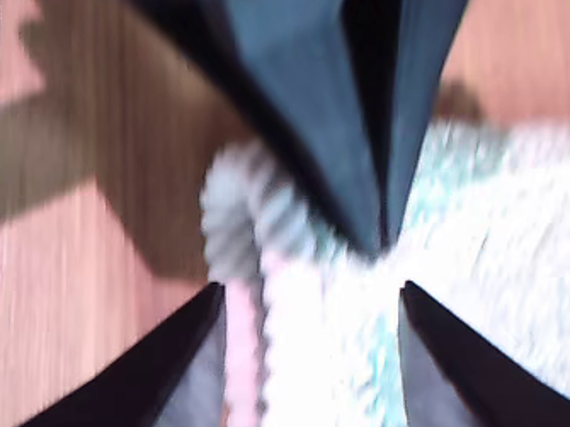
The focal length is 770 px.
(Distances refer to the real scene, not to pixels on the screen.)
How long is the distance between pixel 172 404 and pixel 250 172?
72 millimetres

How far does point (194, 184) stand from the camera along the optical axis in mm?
172

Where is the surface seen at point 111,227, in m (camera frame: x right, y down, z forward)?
(-0.037, 0.003, 0.164)

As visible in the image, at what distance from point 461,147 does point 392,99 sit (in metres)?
0.064

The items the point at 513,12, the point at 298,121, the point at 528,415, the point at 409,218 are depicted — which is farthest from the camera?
the point at 513,12

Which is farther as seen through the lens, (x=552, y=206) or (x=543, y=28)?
(x=543, y=28)

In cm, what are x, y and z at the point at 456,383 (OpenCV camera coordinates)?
(2.1, 2.1, 9.8)

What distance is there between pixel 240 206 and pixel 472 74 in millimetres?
79

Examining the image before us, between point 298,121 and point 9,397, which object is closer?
point 298,121

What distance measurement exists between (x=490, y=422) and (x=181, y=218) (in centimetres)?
9.6

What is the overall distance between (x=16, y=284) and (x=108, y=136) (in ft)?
0.118

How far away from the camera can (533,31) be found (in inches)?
8.43

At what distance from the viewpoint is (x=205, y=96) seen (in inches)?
6.97

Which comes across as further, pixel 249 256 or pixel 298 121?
pixel 249 256

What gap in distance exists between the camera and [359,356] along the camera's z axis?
167 mm

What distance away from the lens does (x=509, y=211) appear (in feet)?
0.605

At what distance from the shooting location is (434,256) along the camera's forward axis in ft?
0.579

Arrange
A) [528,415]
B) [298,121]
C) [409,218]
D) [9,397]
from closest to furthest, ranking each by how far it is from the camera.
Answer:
[528,415] < [298,121] < [9,397] < [409,218]

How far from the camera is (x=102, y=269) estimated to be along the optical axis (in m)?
0.162

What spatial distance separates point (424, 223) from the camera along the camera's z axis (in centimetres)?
17.6

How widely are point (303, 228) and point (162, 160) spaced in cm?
3.7

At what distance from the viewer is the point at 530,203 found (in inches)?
7.35

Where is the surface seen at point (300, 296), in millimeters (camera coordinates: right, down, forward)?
(3, 17, 160)
